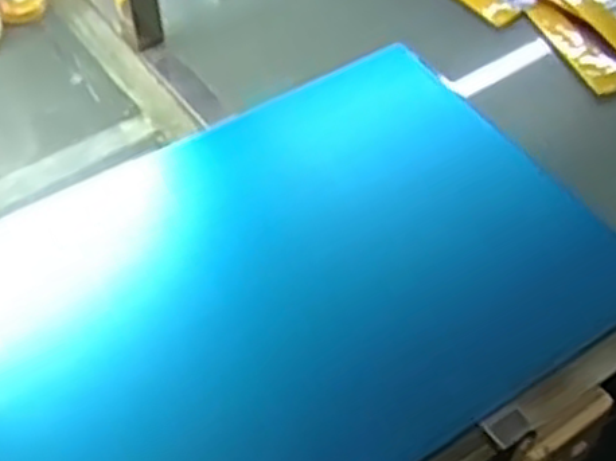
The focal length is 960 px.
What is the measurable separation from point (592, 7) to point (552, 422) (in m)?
0.457

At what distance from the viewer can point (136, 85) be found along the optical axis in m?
0.895

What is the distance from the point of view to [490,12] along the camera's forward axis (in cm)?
97.6

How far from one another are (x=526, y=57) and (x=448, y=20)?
10.1cm

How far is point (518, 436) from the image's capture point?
677 millimetres

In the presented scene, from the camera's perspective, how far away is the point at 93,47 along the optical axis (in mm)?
931

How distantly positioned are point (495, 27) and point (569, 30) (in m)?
0.073

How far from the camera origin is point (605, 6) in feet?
3.185

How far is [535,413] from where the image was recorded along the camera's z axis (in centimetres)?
69.8

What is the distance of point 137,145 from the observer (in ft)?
2.761

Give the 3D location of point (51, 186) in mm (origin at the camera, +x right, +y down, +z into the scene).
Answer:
(-211, -35, 815)

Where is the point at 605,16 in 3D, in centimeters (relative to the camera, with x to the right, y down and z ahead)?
(29.5, -21.0, 94.8)

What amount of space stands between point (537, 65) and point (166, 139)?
374 millimetres

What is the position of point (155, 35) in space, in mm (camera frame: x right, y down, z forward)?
(-141, -181, 926)

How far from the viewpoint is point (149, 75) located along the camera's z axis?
2.935 feet

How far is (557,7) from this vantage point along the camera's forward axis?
0.971m
